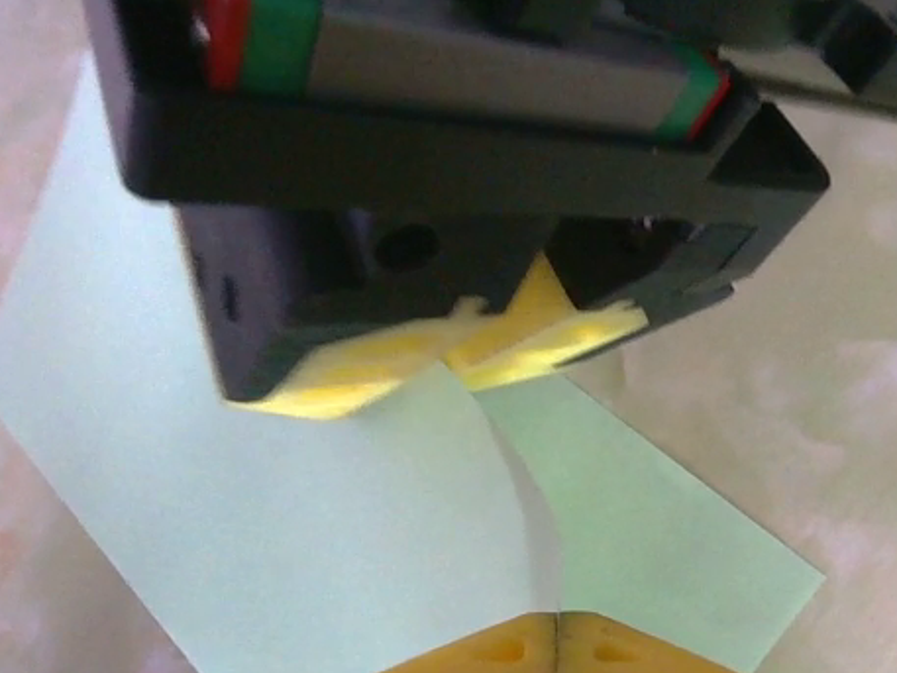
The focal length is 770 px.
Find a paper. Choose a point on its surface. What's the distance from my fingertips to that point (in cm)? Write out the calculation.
Where the fingertips would meet: at (558, 605), depth ~ 9.5 cm
Paper: at (660, 556), depth ~ 15.1 cm
Forward = object depth - fingertip depth = 15.1 - 9.5 = 5.6 cm
Right of the fingertips ~ 2.1 cm
Down from the fingertips ~ 0.8 cm
Straight-line distance = sqrt(forward**2 + right**2 + down**2) = sqrt(5.6**2 + 2.1**2 + 0.8**2) = 6.0 cm
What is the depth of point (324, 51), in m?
0.048
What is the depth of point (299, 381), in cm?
9.6
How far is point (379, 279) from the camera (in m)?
0.074
